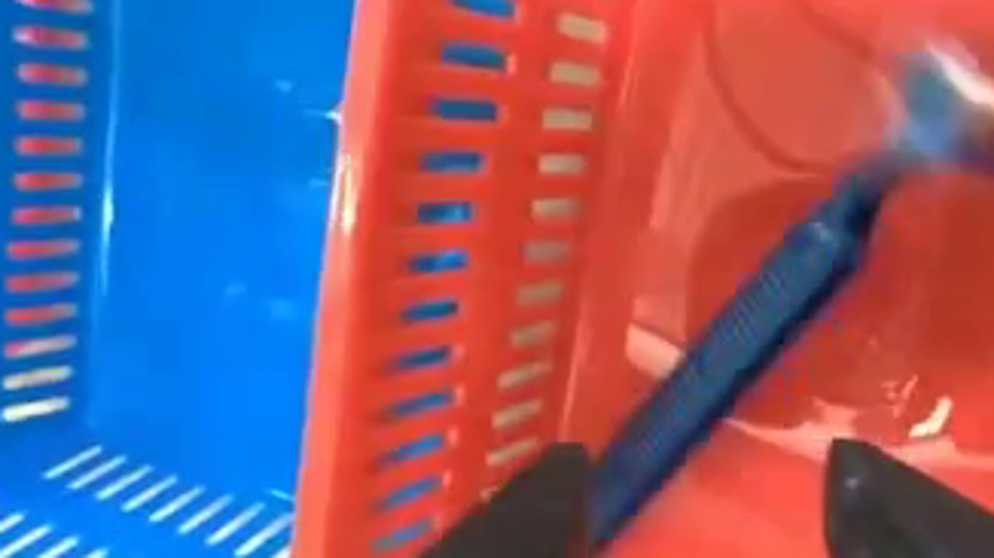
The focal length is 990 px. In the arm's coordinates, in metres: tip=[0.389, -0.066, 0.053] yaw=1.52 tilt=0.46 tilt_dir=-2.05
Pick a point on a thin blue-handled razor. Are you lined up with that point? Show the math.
Thin blue-handled razor: pixel (840, 245)
Spot straight below the gripper: (841, 390)
Error right in the image ≈ -0.001 m
Error up in the image ≈ 0.023 m
Image right, in the arm's axes = (cos(yaw), sin(yaw)) = (cos(1.52), sin(1.52)) = (0.051, 0.999)
Image up, in the arm's axes = (-sin(yaw), cos(yaw)) = (-0.999, 0.051)
Move = error right × image right + error up × image up = -0.001 × (0.051, 0.999) + 0.023 × (-0.999, 0.051) = (-0.023, 0.000) m
Target = tip + move = (0.389, -0.066) + (-0.023, 0.000) = (0.366, -0.066) m
Distance to move = √((-0.023)² + 0.000²) = 0.023 m
Lined up (within 0.02 m)? 0.023 ≥ 0.02, so no
